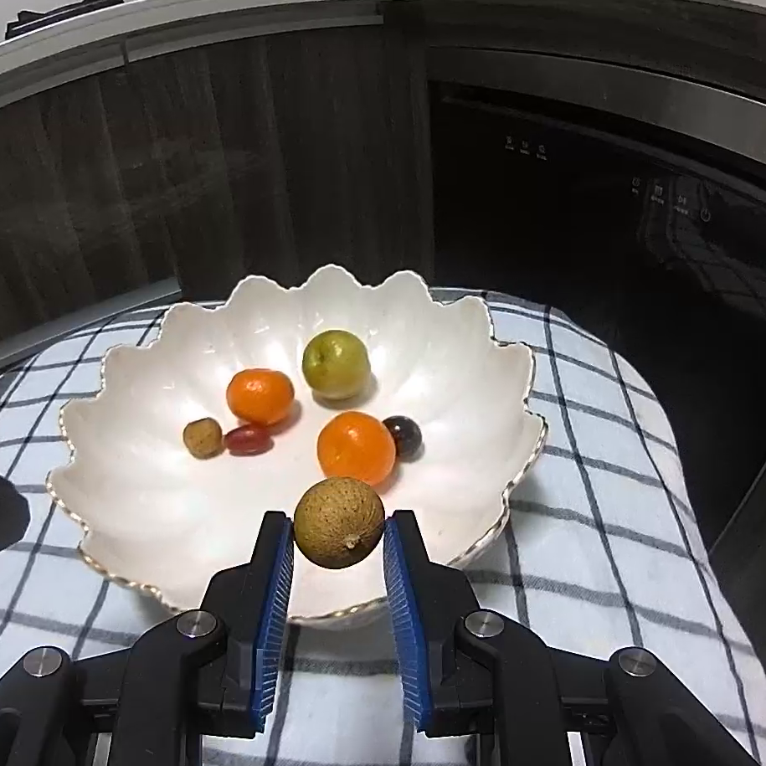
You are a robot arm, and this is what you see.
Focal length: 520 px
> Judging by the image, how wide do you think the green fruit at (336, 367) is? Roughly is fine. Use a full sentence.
A gripper closing on the green fruit at (336, 367) needs an opening of about 5 cm.
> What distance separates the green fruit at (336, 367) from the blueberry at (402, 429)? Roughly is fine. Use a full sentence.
The direct distance between the green fruit at (336, 367) and the blueberry at (402, 429) works out to 6 cm.
